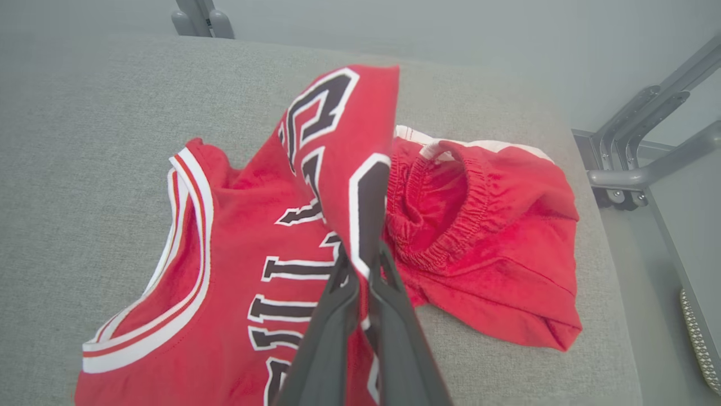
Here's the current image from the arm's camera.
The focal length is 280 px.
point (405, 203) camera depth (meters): 0.212
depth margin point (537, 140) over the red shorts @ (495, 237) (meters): 0.097
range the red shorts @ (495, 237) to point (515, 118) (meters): 0.180
